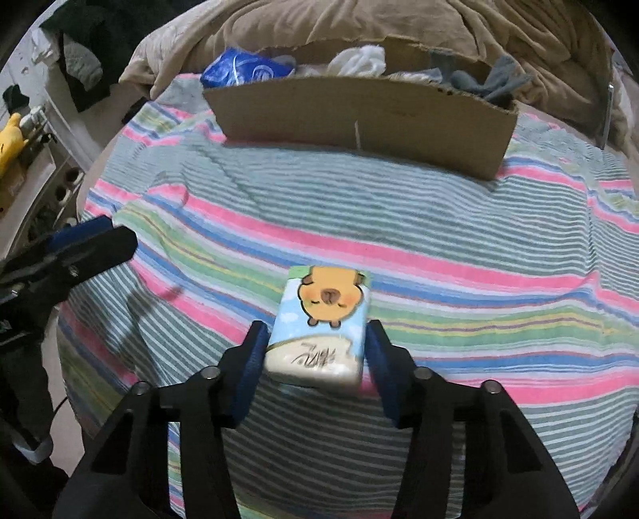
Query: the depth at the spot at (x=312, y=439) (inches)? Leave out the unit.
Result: 3.7
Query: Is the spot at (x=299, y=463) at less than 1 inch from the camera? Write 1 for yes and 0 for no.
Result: 0
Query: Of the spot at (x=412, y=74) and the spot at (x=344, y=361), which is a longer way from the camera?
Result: spot at (x=412, y=74)
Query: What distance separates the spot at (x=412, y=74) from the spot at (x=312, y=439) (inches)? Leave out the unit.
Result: 10.3
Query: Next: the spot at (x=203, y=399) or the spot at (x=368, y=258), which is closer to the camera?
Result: spot at (x=203, y=399)
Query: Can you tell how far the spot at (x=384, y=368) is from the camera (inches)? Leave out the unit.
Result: 3.3
